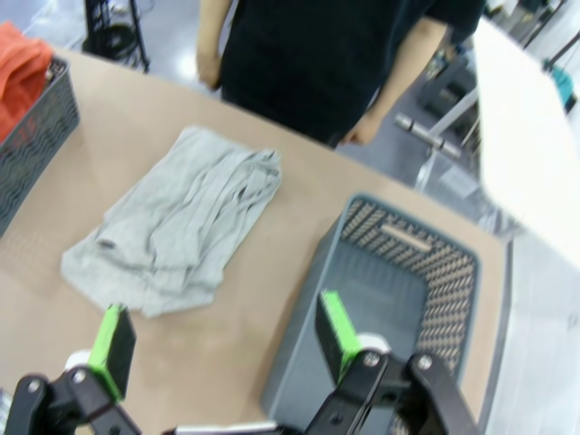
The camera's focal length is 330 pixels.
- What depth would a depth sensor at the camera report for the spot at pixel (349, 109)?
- The depth is 25.4 in.
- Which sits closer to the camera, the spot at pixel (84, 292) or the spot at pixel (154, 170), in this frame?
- The nearer one is the spot at pixel (84, 292).
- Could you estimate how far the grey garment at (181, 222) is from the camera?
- Close to 16.7 in.
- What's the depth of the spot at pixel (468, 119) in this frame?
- The depth is 80.7 in.
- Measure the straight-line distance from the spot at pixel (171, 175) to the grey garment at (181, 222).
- About 3.3 in.
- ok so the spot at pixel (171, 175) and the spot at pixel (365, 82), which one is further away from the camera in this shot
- Looks like the spot at pixel (365, 82).
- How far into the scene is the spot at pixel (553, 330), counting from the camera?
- 47.4 in or so.
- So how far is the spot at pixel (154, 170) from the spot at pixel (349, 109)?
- Straight line: 16.0 in.
